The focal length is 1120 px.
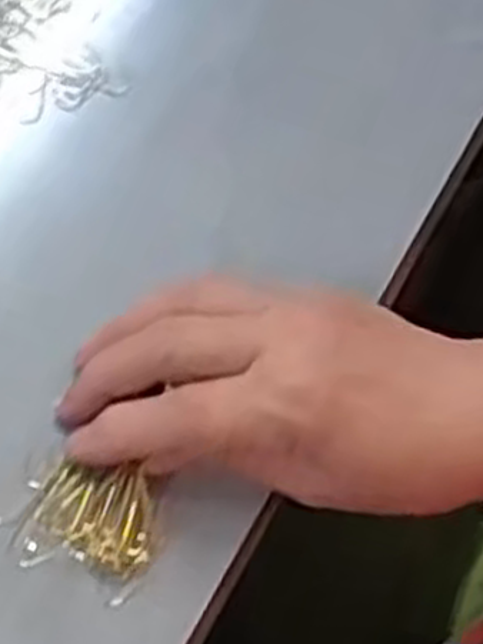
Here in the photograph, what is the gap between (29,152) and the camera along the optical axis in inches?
17.27

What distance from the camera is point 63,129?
17.43 inches

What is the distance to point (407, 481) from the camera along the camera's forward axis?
14.19 inches

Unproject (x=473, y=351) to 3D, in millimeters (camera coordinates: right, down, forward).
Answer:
(77, 10, 386)

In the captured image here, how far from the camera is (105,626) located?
359 millimetres

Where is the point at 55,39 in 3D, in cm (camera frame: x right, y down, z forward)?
(-7.7, -11.7, 44.9)

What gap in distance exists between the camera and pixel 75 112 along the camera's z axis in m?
0.444

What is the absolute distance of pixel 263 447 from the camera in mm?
352

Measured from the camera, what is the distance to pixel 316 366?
0.350 meters

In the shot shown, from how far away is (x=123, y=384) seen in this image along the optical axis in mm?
367

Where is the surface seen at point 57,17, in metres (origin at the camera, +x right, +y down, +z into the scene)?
(-0.076, -0.126, 0.452)

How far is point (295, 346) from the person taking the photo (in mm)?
354
